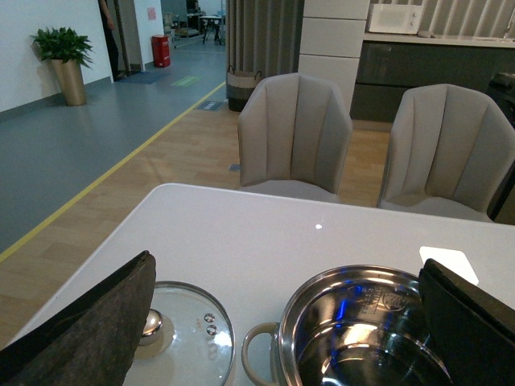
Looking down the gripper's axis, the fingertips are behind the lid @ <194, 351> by 20.6 cm.
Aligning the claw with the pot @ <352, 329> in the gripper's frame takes 11.3 cm to the right and 27.9 cm down.
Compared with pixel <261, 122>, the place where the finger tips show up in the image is lower.
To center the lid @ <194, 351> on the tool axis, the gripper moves 9.8 cm to the left and 34.7 cm down.
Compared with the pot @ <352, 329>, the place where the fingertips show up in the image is higher.
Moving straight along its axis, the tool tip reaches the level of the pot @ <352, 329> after 19.1 cm.
